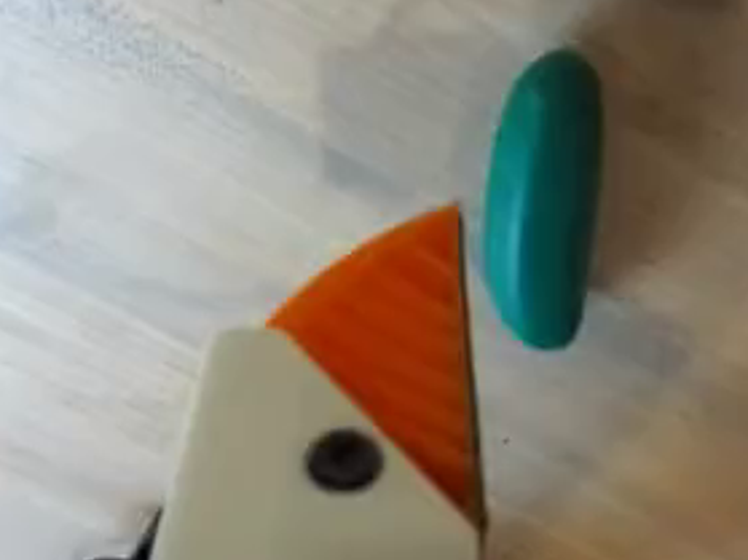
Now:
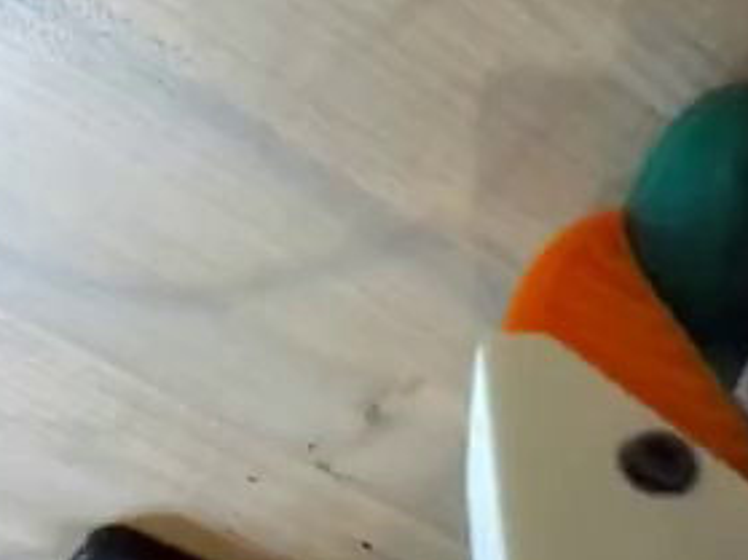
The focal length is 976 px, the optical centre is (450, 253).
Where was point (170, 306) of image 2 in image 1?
[226, 282]
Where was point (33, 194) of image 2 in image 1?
[127, 196]
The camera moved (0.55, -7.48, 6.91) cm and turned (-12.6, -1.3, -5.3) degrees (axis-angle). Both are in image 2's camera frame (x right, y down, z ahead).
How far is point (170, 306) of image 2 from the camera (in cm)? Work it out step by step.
In image 1: (226, 282)
Lens distortion: small
With the camera's turn undone = (226, 282) rotated by (12.6, 1.3, 5.3) degrees = (253, 45)
Shift in y = 45 - 306 = -261 px
Pixels from centre = 45 - 253 = -208 px
Depth = (focal length * move down - pixels from centre * move ahead) / shift = (976 * (-7.48) - (-208) * 6.91) / (-261) = (-7300.48 - (-1437.28)) / (-261) = -5863.2 / (-261) = 22.5 cm
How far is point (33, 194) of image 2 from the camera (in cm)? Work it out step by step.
In image 1: (127, 196)
Lens distortion: small
With the camera's turn undone = (127, 196) rotated by (12.6, 1.3, 5.3) degrees = (156, -54)
Shift in y = -54 - 194 = -248 px
Pixels from centre = -54 - 253 = -307 px
Depth = (focal length * move down - pixels from centre * move ahead) / shift = (976 * (-7.48) - (-307) * 6.91) / (-248) = (-7300.48 - (-2121.37)) / (-248) = -5179.11 / (-248) = 20.9 cm
